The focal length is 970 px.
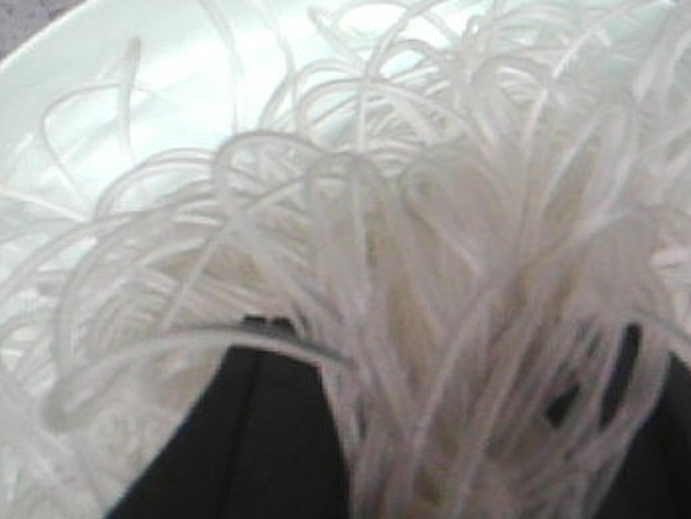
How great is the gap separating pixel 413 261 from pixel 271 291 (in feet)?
0.067

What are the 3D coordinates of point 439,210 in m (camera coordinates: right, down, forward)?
(0.012, -0.006, 0.119)

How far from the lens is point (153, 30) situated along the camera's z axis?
0.615 feet

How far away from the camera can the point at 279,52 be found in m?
0.189

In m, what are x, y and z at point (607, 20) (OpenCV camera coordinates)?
(0.046, -0.042, 0.165)

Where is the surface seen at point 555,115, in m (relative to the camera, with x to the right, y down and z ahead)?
(0.030, -0.021, 0.136)

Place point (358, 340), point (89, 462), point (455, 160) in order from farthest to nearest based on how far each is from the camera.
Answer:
point (89, 462), point (455, 160), point (358, 340)

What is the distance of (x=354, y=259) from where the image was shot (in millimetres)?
117

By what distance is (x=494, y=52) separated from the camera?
167 millimetres

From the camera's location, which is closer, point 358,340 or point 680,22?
point 358,340

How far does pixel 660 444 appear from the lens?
8.9 cm

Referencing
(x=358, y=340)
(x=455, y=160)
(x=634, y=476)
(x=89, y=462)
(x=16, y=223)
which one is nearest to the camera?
(x=634, y=476)

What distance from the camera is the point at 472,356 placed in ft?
0.337

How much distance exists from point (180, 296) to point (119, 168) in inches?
2.07

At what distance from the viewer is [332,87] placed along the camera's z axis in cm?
18.0

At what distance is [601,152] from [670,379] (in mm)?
42

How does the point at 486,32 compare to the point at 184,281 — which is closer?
the point at 184,281

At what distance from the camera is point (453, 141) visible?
136 mm

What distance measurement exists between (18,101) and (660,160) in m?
0.116

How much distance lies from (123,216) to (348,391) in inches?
3.38

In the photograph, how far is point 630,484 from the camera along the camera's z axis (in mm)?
86

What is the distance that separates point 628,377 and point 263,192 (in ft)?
0.208

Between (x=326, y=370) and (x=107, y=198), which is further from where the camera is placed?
(x=107, y=198)
